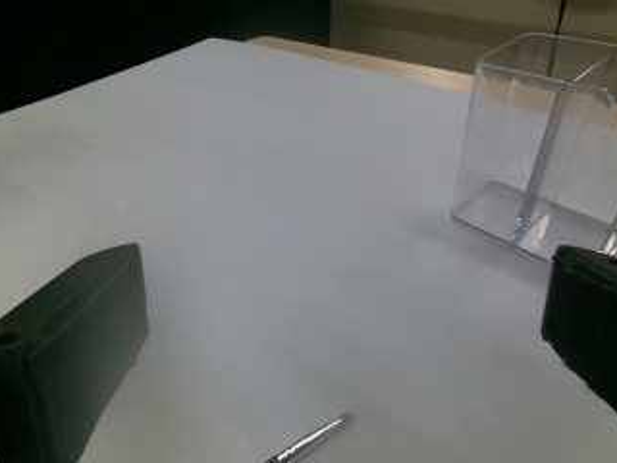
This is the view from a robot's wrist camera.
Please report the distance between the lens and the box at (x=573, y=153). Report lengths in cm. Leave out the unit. 19.4
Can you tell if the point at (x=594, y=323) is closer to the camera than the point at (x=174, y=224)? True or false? True.
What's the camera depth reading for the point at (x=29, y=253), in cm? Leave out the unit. 27.5
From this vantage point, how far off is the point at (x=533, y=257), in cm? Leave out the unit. 24.0
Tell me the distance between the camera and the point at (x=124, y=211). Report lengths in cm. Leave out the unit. 30.4
